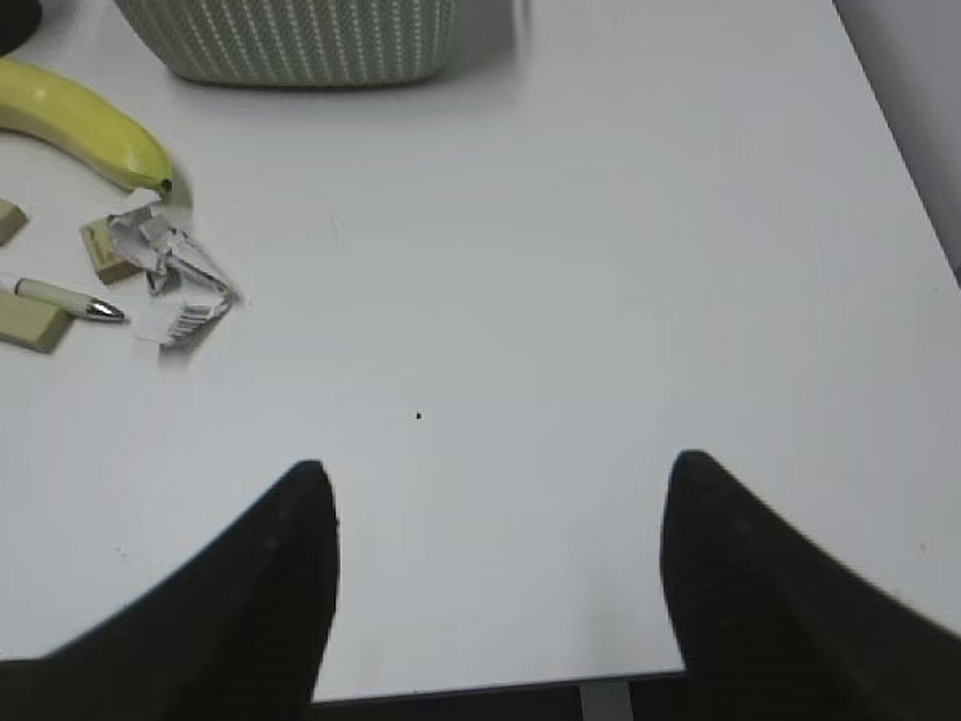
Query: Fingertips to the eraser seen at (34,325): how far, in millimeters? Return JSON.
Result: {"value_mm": 337}
